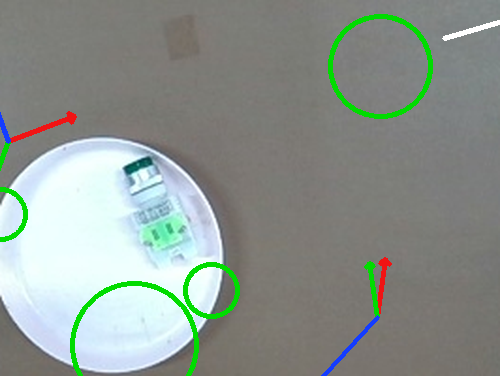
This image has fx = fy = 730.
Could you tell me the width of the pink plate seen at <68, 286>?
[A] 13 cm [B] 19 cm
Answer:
B
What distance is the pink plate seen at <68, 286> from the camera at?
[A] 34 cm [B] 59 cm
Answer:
B
